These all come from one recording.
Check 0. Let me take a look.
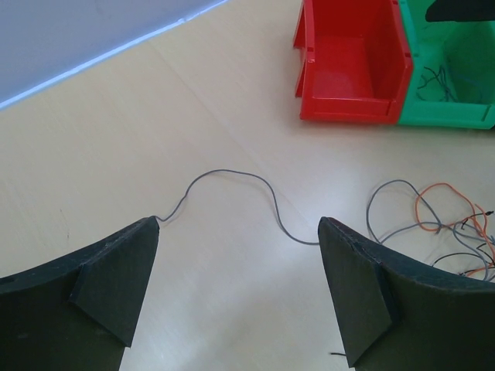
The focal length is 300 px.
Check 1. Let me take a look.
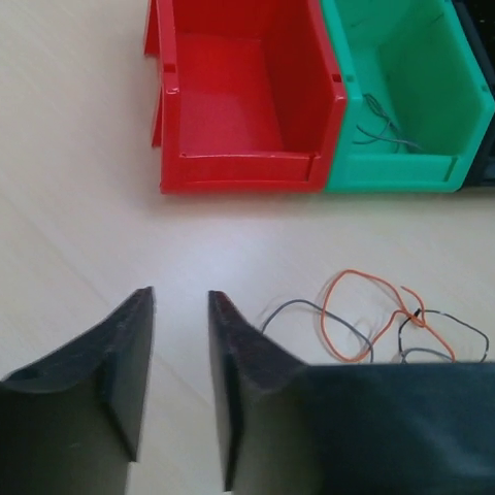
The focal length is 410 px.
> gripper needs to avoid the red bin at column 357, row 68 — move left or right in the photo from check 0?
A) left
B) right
A
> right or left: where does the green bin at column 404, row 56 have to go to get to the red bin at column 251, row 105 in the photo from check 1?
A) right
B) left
B
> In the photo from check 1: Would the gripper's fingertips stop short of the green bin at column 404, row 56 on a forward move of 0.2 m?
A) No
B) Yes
B
